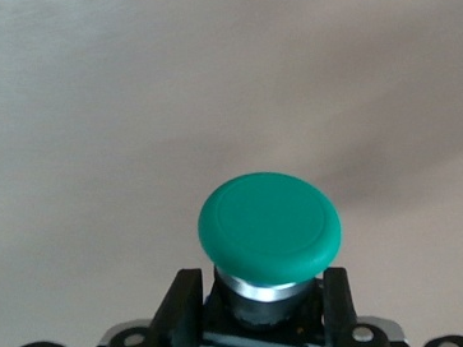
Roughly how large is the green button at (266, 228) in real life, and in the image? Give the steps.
Real size ≈ 3.8 cm
Opposite edges: (198, 228), (339, 228)
Apparent size = 339 − 198 = 141 px
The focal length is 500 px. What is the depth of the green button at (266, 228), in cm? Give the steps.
Depth = focal length × real size / apparent size = 500 × 3.8 / 141 = 13.5 cm
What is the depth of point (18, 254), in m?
0.256
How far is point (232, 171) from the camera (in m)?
0.224
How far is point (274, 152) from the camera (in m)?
0.218
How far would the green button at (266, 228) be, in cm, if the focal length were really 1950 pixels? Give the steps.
Depth = focal length × real size / apparent size = 1950 × 3.8 / 141 = 52.6 cm
